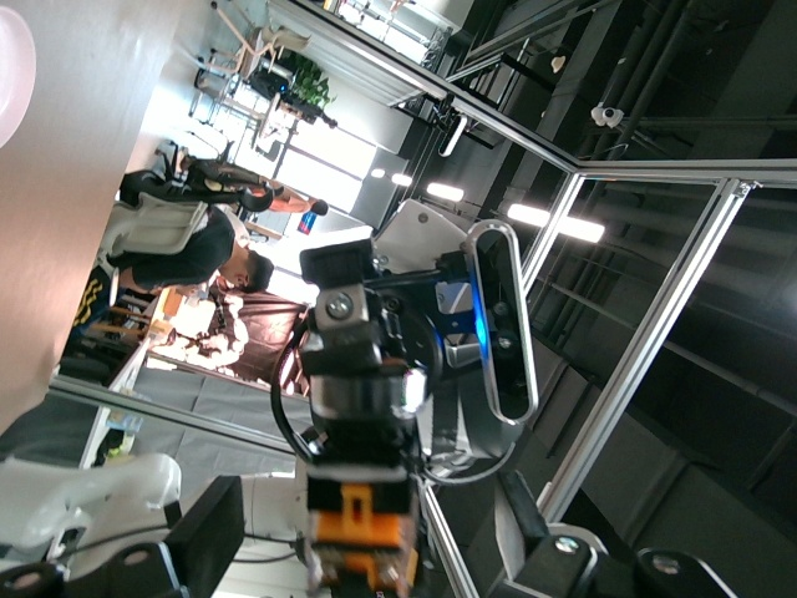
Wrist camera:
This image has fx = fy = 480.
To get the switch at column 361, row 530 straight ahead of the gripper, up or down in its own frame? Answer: down
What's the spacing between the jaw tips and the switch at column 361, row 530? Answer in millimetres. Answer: 76 mm
